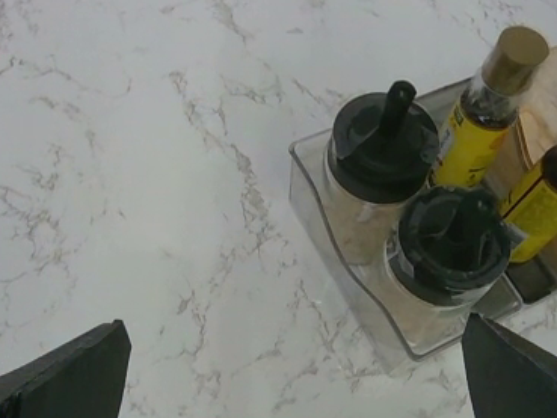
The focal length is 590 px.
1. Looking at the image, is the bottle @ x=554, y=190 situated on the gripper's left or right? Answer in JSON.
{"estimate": "right"}
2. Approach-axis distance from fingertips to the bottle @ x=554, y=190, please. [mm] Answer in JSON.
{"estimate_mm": 168}
